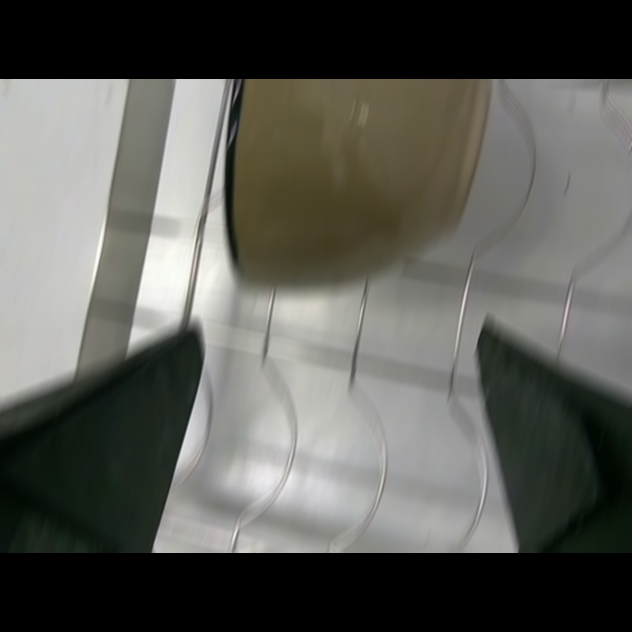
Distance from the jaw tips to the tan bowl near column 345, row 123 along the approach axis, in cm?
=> 1.8 cm
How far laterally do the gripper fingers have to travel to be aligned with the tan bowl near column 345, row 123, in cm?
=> right 0.3 cm
